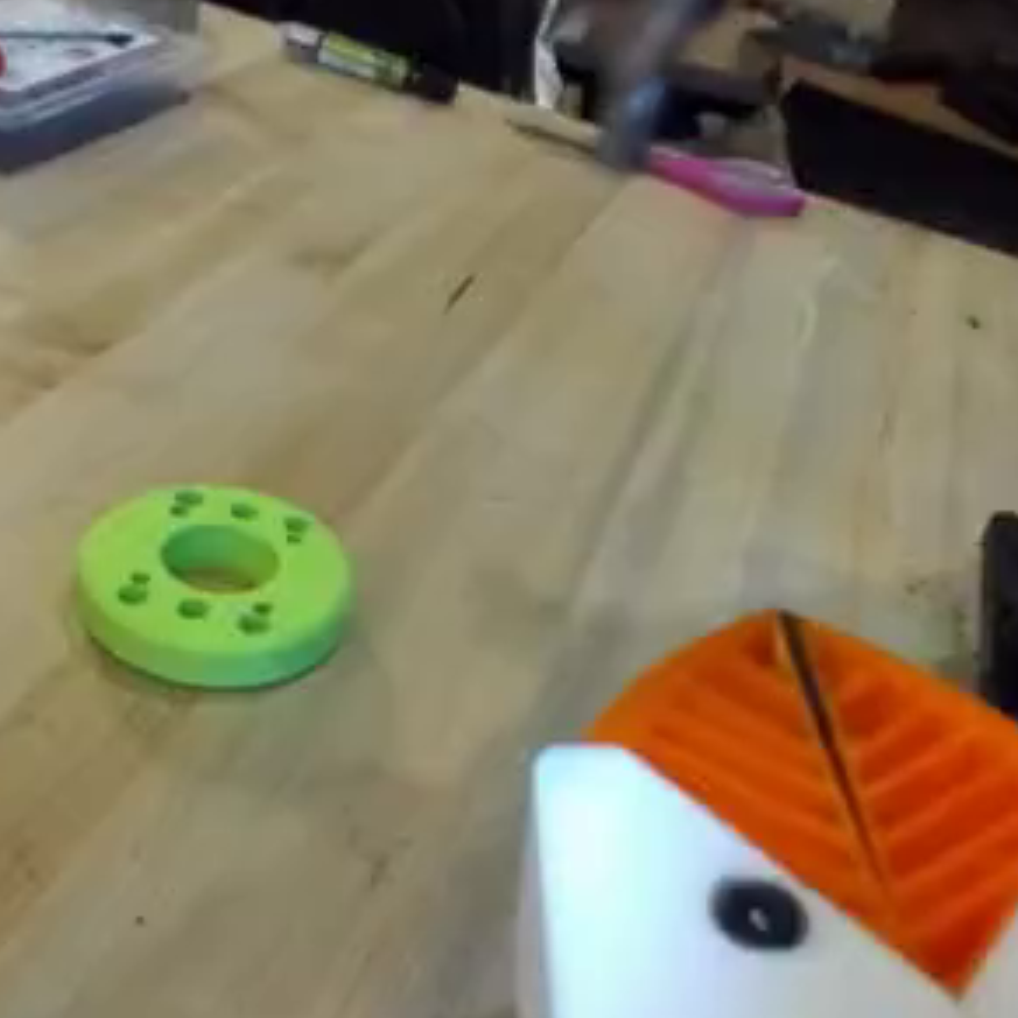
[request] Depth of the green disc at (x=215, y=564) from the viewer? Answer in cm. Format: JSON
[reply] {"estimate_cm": 43.3}
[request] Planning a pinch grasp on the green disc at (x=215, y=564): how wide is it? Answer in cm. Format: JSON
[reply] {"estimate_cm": 8.6}
